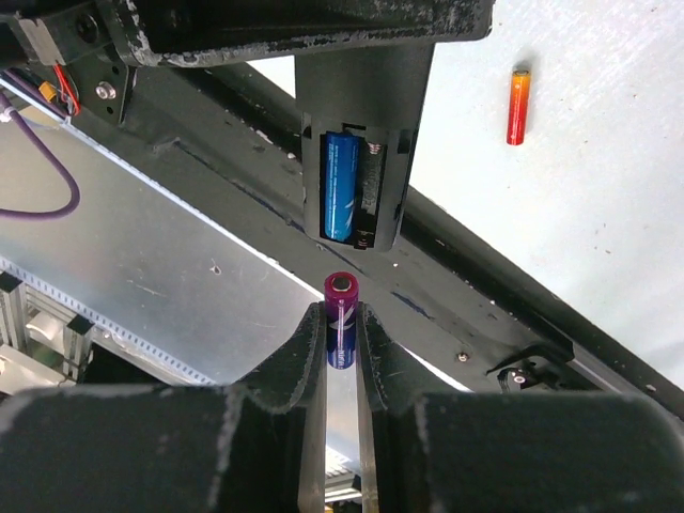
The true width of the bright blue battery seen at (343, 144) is 0.010 m.
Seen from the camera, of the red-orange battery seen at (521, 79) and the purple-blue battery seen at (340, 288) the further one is the red-orange battery.
